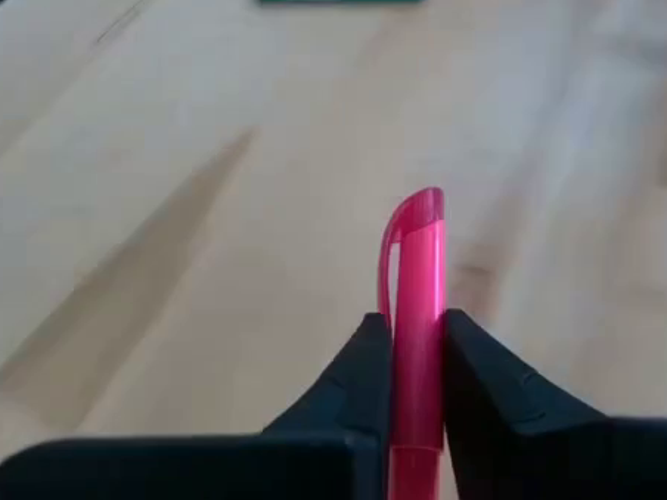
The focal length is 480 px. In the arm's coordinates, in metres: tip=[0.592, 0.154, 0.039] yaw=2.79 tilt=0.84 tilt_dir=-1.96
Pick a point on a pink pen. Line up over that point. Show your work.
Pink pen: at (412, 257)
Going straight down, the gripper lands at: (412, 332)
Error right in the picture ~ -0.001 m
Error up in the picture ~ 0.014 m
Picture right, in the arm's axes = (cos(yaw), sin(yaw)) = (cos(2.79), sin(2.79)) = (-0.939, 0.344)
Picture up, in the arm's axes = (-sin(yaw), cos(yaw)) = (-0.344, -0.939)
Move = error right * picture right + error up * picture up = -0.001 * (-0.939, 0.344) + 0.014 * (-0.344, -0.939) = (-0.004, -0.013) m
Target = tip + move = (0.592, 0.154) + (-0.004, -0.013) = (0.588, 0.141) m
Length of the move = sqrt((-0.004)**2 + (-0.013)**2) = 0.014 m
Lined up already (within 0.02 m)? 0.014 < 0.02, so yes
